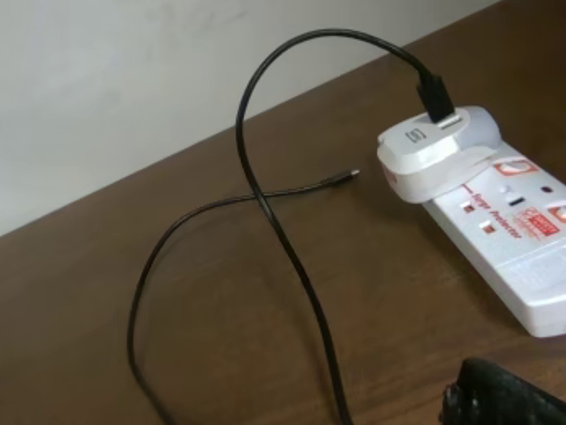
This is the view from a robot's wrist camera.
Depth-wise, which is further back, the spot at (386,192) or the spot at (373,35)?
The spot at (373,35).

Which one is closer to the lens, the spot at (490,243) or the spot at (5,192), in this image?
The spot at (490,243).

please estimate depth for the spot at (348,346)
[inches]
Approximately 12.3 inches.

